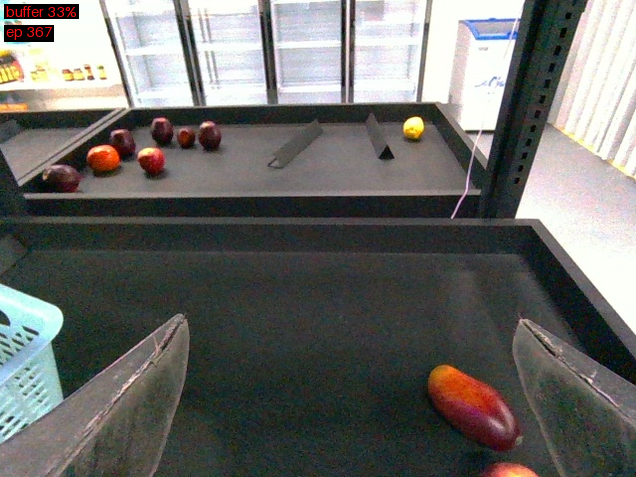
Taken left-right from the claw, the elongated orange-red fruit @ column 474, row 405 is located 18 centimetres to the right.
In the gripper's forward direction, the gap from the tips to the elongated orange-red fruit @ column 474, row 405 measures 24 centimetres.
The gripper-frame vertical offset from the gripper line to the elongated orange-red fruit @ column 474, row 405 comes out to 34 centimetres down.
